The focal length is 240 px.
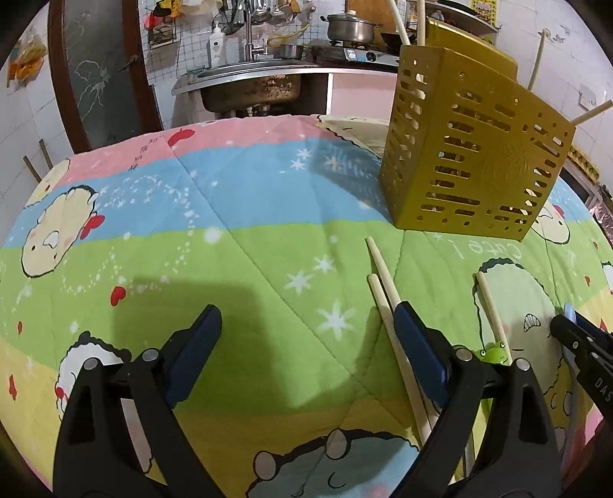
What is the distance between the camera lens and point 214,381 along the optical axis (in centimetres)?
9.5

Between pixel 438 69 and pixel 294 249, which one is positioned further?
pixel 294 249

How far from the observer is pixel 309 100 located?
97.9 cm

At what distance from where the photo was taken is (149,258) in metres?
0.137

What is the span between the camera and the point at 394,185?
0.168 meters

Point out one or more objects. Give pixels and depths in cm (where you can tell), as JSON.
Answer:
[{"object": "sink", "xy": [249, 84], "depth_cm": 74.8}, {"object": "pot", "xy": [351, 28]}]

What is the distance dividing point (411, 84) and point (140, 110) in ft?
4.875

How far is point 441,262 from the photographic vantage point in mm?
141

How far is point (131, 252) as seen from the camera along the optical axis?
0.456ft

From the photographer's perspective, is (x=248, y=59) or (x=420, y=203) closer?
(x=420, y=203)

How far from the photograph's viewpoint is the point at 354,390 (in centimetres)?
9.5

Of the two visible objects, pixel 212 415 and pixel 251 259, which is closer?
pixel 212 415

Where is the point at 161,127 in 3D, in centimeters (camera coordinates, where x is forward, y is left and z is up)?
(110.2, 87.1, 69.9)

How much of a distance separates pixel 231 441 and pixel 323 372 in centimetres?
5.7

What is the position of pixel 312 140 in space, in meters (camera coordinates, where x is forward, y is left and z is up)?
(0.233, -0.007, 0.109)

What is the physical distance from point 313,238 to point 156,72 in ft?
4.679

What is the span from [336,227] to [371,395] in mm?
107

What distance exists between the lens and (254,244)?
14.8cm
